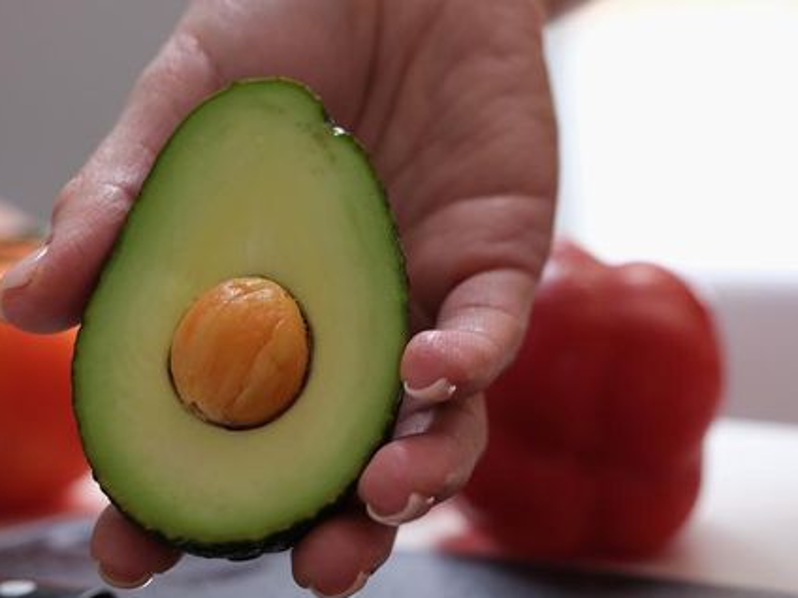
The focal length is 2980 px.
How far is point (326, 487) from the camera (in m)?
0.62
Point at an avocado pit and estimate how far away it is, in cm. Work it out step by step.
Position in the image: (239, 352)
Edges: (213, 424), (270, 281)
Apparent size = sqrt((270 - 213)^2 + (424 - 281)^2) = 154 px
Real size: about 3.2 cm
Depth = focal length * real size / apparent size = 2980 * 3.2 / 154 = 61.9 cm
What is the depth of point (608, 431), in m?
0.85
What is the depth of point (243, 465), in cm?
62.7
